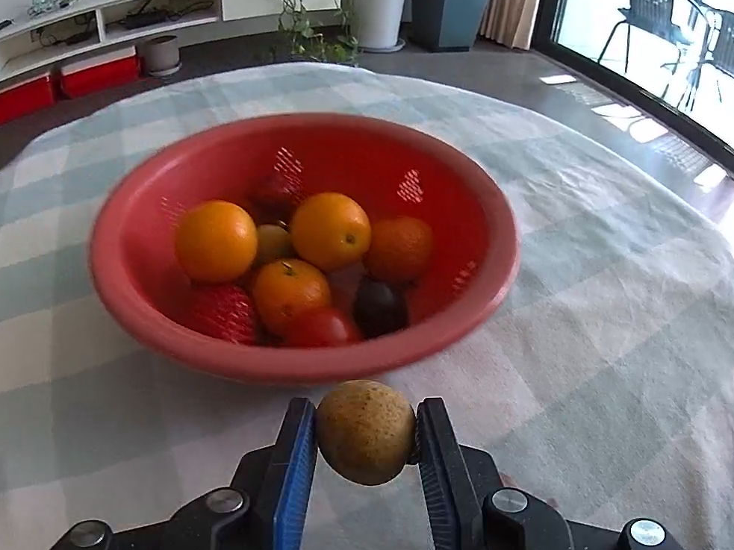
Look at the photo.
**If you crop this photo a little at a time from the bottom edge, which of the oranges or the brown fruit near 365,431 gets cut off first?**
the brown fruit

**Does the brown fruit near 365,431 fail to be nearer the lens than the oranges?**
no

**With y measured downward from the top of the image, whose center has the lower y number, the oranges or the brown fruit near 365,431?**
the oranges

